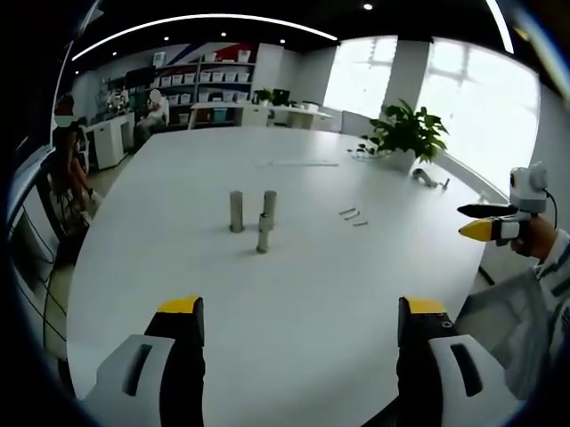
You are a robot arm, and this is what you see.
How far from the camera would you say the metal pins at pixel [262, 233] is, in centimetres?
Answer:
24.9 centimeters.
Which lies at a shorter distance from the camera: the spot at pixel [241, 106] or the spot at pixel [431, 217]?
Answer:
The spot at pixel [431, 217].
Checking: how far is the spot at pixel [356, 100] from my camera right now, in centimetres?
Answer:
300.4 centimeters.
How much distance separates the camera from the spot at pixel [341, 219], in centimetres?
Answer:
37.6 centimeters.
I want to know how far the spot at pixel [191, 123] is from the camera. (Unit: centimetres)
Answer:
236.1 centimeters.
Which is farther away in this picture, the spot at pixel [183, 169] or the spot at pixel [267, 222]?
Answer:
The spot at pixel [183, 169].
